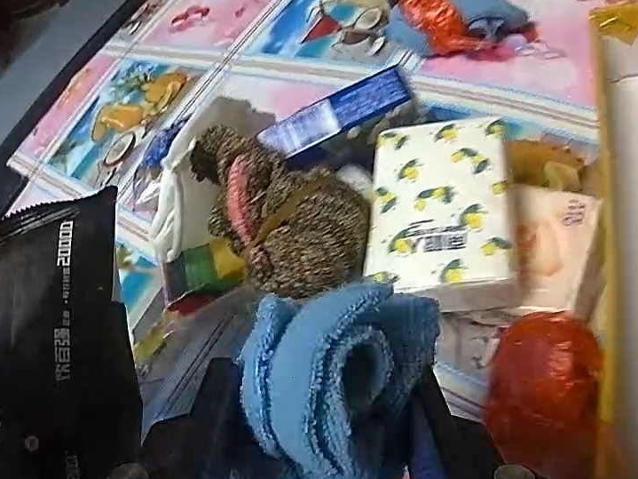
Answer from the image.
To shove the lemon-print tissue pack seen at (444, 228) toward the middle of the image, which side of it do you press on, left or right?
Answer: right
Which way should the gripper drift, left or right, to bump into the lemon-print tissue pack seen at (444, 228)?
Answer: right
